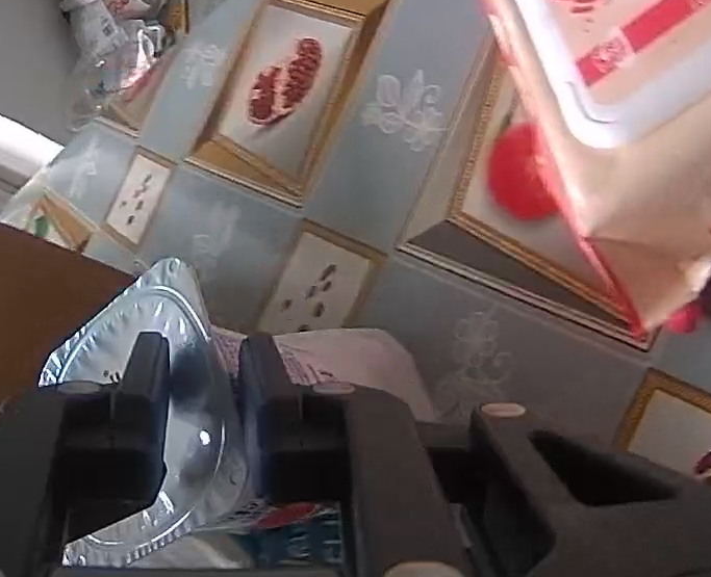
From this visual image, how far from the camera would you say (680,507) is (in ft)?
0.23

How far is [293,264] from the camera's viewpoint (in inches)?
15.23

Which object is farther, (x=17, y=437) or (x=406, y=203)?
(x=406, y=203)

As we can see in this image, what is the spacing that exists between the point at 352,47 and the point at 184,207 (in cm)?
14.7

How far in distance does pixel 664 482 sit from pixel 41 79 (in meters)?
1.82

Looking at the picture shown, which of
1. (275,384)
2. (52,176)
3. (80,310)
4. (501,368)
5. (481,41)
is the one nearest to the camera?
(275,384)

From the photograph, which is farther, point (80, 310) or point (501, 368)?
point (80, 310)

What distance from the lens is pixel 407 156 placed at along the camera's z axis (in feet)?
1.17

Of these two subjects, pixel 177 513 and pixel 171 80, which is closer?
pixel 177 513

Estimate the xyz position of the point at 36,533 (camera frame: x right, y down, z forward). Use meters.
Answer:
(-0.027, 0.023, 0.064)

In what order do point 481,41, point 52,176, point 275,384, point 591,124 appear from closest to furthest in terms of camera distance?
point 275,384, point 591,124, point 481,41, point 52,176

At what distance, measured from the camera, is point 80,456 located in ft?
0.29

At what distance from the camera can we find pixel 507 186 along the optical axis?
0.31 metres

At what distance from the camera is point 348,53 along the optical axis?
1.338 feet

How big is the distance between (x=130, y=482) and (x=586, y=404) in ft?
0.65

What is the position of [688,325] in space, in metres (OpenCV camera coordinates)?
(0.106, 0.015, 0.231)

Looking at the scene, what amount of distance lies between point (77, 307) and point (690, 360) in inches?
12.73

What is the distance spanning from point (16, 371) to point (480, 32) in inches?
11.32

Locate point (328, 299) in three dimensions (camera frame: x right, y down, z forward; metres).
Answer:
(-0.012, 0.005, 0.361)

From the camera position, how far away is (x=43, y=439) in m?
0.08

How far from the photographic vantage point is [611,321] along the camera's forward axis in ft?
0.86

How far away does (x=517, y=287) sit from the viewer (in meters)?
0.29

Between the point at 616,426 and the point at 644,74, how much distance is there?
0.11m
